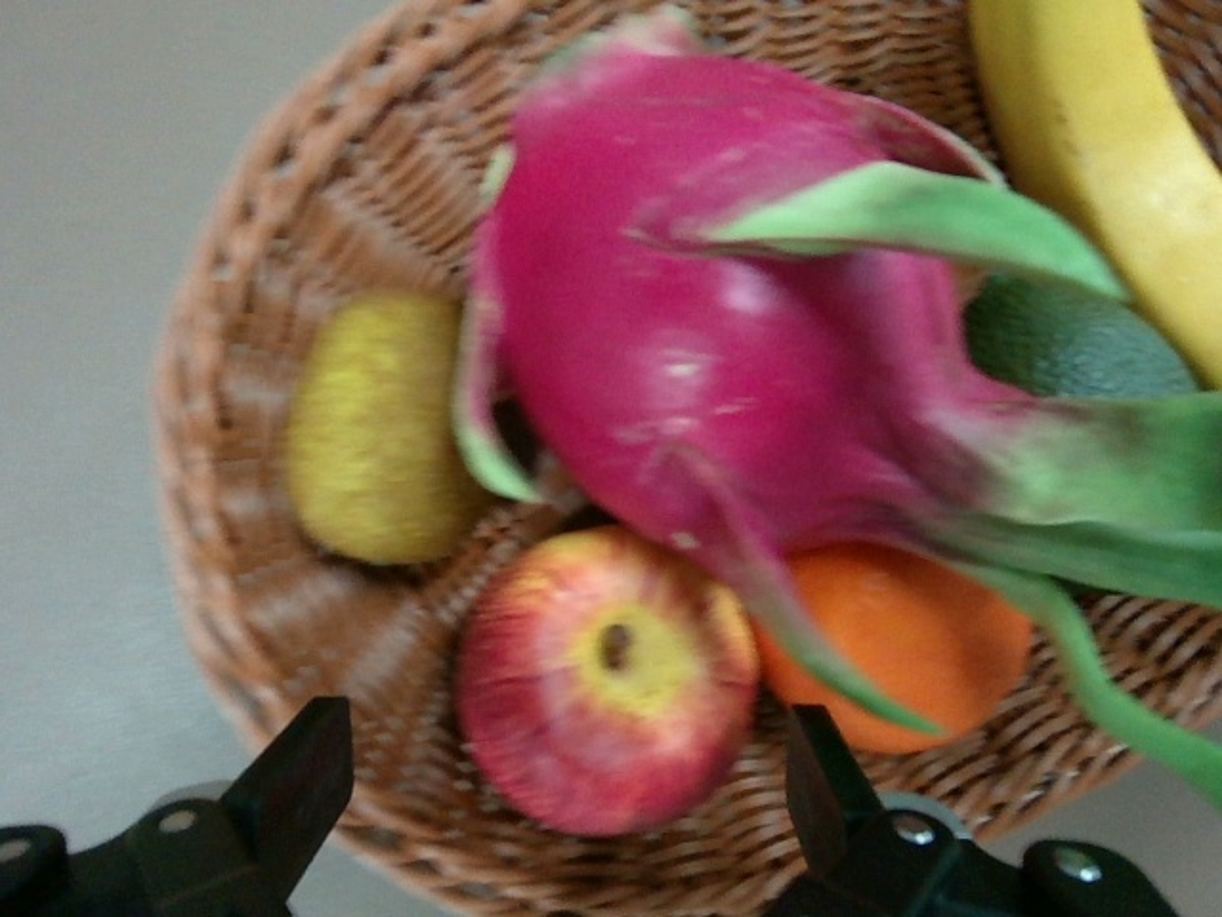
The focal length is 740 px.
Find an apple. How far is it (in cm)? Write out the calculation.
Position in the image: (604, 679)
Opposite edges: (478, 607), (728, 766)
Size in the image = √((728 − 478)² + (766 − 607)²) = 296 px
Physical size ≈ 6.6 cm
Distance = focal length × physical size ÷ size in the image = 740 × 6.6 ÷ 296 = 16.5 cm
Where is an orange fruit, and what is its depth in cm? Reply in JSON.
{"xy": [896, 642], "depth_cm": 16.6}
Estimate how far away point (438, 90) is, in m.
0.178
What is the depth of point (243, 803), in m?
0.114
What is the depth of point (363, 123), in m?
0.170
